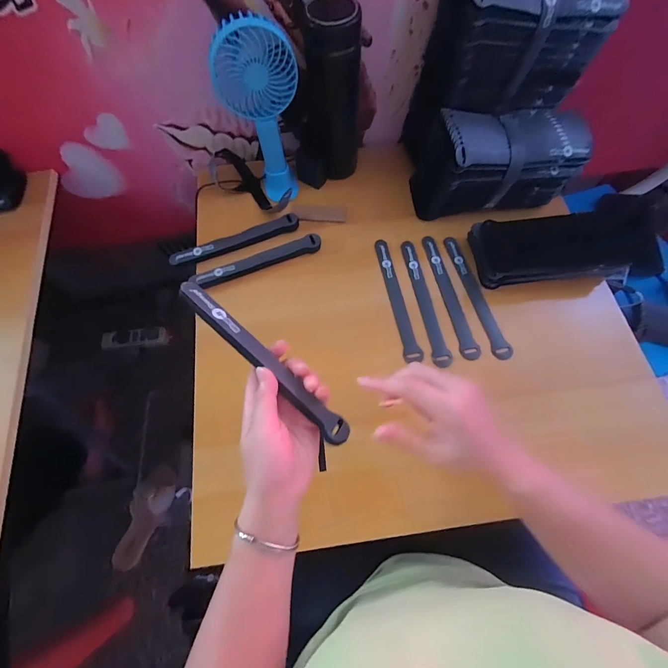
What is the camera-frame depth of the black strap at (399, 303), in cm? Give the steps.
Opposite edges: (375, 242), (415, 361)
Physical size parallel to the image plane ≈ 17.9 cm
Size in pixels = √((415 − 375)² + (361 − 242)²) = 126 px
Focal length ≈ 320 px
Distance from the camera = focal length × physical size / size in pixels = 320 × 17.9 / 126 = 45.5 cm
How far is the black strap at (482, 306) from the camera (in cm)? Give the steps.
Opposite edges: (444, 238), (506, 360)
Physical size parallel to the image plane ≈ 20.5 cm
Size in pixels = √((506 − 444)² + (360 − 238)²) = 137 px
Distance from the camera = focal length × physical size / size in pixels = 320 × 20.5 / 137 = 47.9 cm
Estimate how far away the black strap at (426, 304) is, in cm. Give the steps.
Opposite edges: (402, 243), (445, 367)
Physical size parallel to the image plane ≈ 18.4 cm
Size in pixels = √((445 − 402)² + (367 − 243)²) = 131 px
Distance from the camera = focal length × physical size / size in pixels = 320 × 18.4 / 131 = 44.9 cm
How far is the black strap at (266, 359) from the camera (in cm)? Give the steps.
Opposite edges: (183, 282), (346, 441)
Physical size parallel to the image plane ≈ 20.6 cm
Size in pixels = √((346 − 183)² + (441 − 282)²) = 228 px
Distance from the camera = focal length × physical size / size in pixels = 320 × 20.6 / 228 = 28.9 cm
